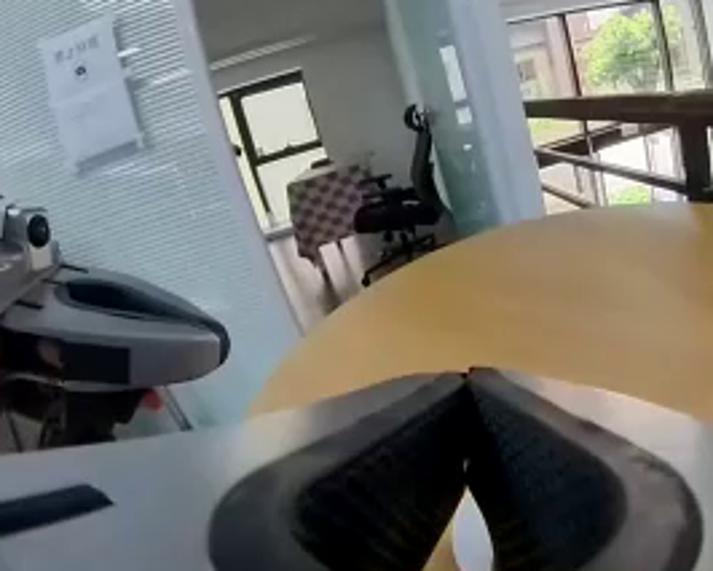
The depth at the plate @ (465, 545) is 1.1 ft.
Between the point at (288, 138) and the point at (191, 46), the nearer to the camera turns out to be the point at (191, 46).
Looking at the point at (191, 20) and the point at (521, 454), the camera sits closer to the point at (521, 454).
